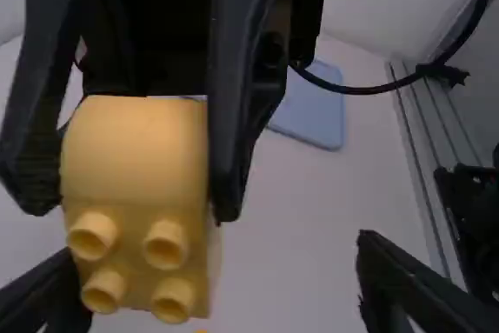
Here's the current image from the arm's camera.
Edge to edge, the yellow block spans 3.0 cm.
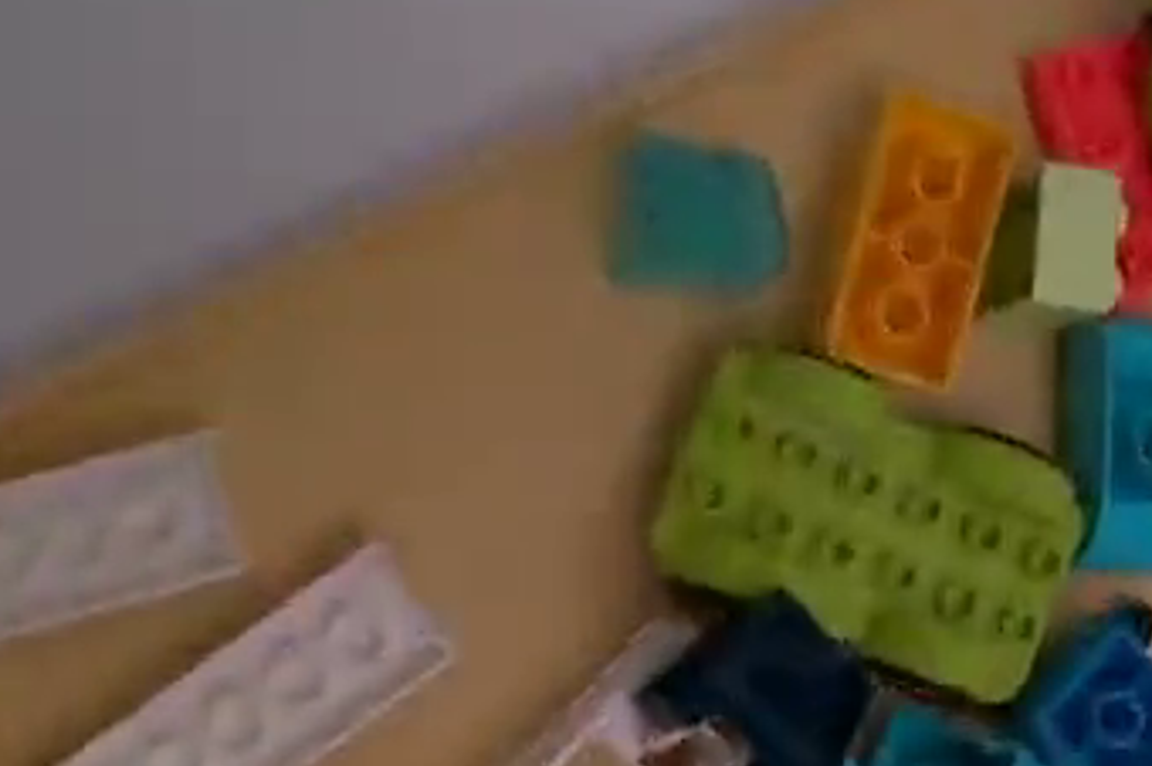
Edge to edge, the orange block near (936, 174) spans 3.4 cm.
